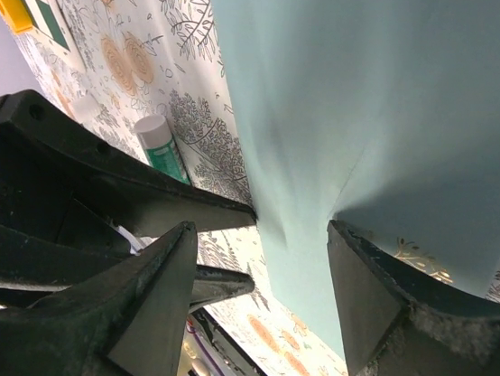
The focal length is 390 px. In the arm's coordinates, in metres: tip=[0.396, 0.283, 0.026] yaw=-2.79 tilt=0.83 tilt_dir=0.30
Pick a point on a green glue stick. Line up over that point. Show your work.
Green glue stick: pixel (150, 128)
Going straight down, the gripper lands at: (303, 197)
Offset right in the image ≈ -0.110 m
Offset up in the image ≈ -0.025 m (as if seen from straight overhead; perspective puts the point's pixel above the landing spot)
Image right, in the arm's axes = (cos(yaw), sin(yaw)) = (cos(-2.79), sin(-2.79)) = (-0.939, -0.344)
Image up, in the arm's axes = (-sin(yaw), cos(yaw)) = (0.344, -0.939)
Move = offset right × image right + offset up × image up = -0.110 × (-0.939, -0.344) + (-0.025) × (0.344, -0.939) = (0.095, 0.061) m
New position = tip + move = (0.396, 0.283) + (0.095, 0.061) = (0.491, 0.344) m
Length of the move = √(0.095² + 0.061²) = 0.113 m
Already lined up (within 0.02 m)? 0.113 ≥ 0.02, so no
